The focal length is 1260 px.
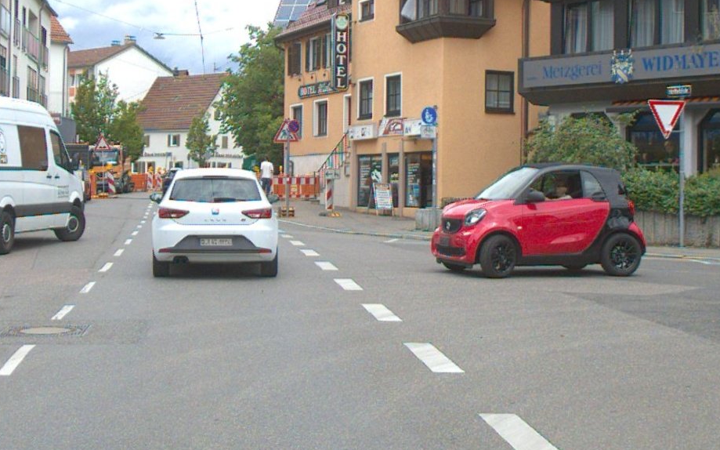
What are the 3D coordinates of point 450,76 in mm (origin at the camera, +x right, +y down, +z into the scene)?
(2825, -4428, 39761)

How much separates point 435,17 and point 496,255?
73.9 feet

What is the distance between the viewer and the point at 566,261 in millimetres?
18032

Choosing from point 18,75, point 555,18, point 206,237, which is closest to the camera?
point 206,237

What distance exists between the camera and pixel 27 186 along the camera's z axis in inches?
866

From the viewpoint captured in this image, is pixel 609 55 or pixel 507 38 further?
pixel 507 38

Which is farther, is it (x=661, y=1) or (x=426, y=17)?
(x=426, y=17)

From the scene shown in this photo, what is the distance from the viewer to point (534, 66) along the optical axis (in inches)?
1314

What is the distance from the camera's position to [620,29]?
3225 centimetres

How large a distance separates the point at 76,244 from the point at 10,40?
3863cm

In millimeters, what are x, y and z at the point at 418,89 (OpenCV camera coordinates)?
(1896, -4191, 41131)

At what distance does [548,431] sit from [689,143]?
24.3 m

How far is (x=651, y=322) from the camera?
12819 mm

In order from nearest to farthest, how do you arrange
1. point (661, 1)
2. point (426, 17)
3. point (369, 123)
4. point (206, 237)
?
point (206, 237), point (661, 1), point (426, 17), point (369, 123)

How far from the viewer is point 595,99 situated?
32582 mm

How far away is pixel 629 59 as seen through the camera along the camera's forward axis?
103 feet

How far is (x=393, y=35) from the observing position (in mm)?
42597

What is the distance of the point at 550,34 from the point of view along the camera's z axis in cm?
4119

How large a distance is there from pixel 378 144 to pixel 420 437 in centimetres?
3643

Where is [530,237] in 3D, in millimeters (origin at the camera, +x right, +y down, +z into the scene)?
(2365, 164, 17840)

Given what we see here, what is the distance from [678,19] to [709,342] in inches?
840

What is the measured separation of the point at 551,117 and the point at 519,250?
16.4m

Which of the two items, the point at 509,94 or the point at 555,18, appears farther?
the point at 509,94
